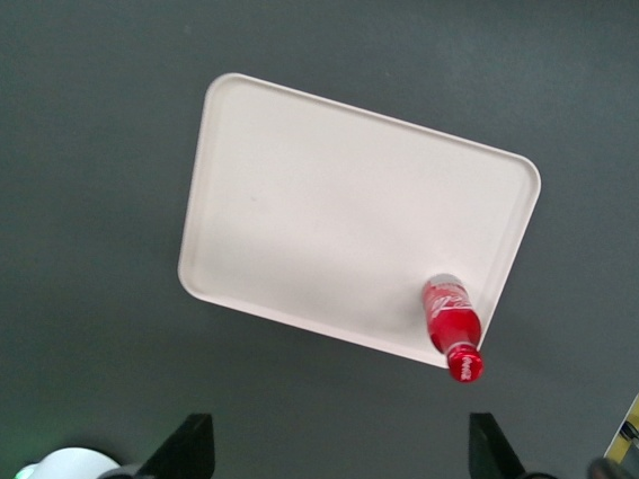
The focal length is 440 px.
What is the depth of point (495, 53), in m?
0.451
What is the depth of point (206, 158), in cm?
49.2
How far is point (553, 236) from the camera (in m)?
0.496
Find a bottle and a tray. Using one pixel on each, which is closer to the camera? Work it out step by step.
Bottle: at (452, 327), depth ≈ 38.1 cm
Tray: at (325, 203), depth ≈ 49.8 cm
Depths: 38.1 < 49.8
Closer: bottle
